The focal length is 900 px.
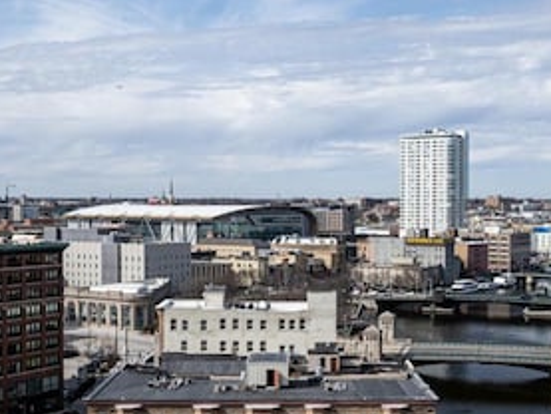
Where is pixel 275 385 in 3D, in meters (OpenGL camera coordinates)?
(0.05, -13.69, -70.92)

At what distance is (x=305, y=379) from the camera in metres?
74.1

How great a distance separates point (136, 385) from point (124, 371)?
16.6 ft

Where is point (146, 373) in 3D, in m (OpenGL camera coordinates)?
(-10.70, -13.75, -76.65)

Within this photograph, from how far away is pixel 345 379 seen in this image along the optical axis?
7428 centimetres

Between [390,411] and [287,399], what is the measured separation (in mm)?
7705

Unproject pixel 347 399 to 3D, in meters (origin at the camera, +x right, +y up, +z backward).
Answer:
(5.36, -14.22, -68.17)

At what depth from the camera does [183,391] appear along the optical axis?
233 feet

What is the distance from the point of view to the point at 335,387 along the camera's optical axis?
2810 inches

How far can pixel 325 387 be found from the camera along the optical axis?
234 ft

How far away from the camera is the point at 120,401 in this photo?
6818cm

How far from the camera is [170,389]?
235 ft

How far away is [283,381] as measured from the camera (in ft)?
234

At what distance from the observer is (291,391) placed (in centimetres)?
7048
